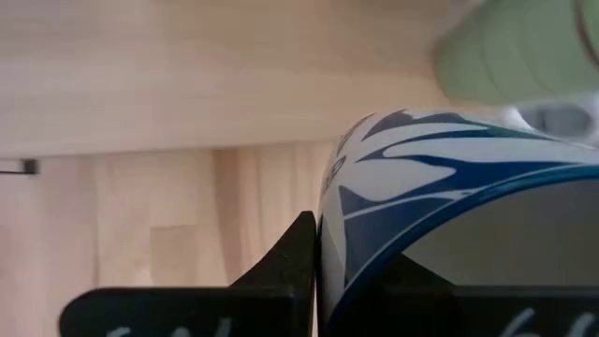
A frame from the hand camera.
<question>Of the surface at [297, 239] and the surface at [96, 197], which lies nearer to the camera?</question>
<answer>surface at [297, 239]</answer>
<question>how far is the surface at [209, 138] from the surface at [376, 160] in real life
[cm] Just the number.</question>
<answer>13.3</answer>
<question>What depth would a depth sensor at the camera report for the surface at [219, 209]? [cm] Just the number.</question>
<answer>32.8</answer>
<question>Is it the surface at [381, 65] or the surface at [151, 153] that's closer to the camera?</question>
<answer>surface at [151, 153]</answer>
<question>I need to know if the surface at [209, 138] is closer than 10 cm to the camera. Answer yes or no.</question>
<answer>no</answer>
<question>depth of the surface at [376, 160]
[cm] Just the number.</question>
<answer>8.2</answer>
